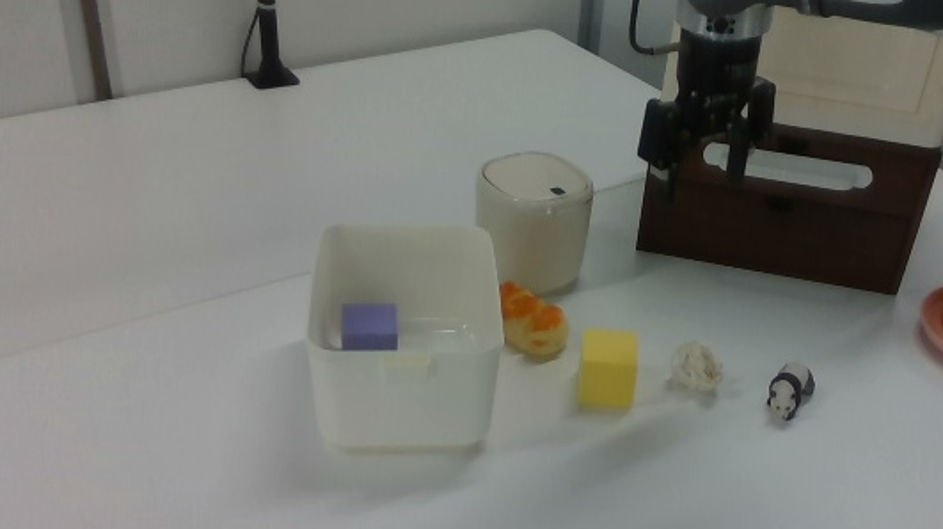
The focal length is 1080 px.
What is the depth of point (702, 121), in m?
1.01
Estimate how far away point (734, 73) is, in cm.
97.3
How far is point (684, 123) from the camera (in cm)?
102.2
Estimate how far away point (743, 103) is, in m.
1.03
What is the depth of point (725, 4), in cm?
81.5
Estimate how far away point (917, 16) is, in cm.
70.3
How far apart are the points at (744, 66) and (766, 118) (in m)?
0.10
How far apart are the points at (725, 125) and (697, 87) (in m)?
0.06
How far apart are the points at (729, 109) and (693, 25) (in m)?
0.10
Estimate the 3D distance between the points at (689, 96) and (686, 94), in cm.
0.4
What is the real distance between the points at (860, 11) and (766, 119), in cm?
33.3
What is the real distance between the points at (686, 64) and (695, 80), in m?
0.02
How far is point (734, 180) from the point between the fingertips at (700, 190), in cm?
4.3
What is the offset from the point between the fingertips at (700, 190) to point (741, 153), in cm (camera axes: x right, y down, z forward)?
4.1, -3.7, 0.0
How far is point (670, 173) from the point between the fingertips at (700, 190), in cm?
6.0
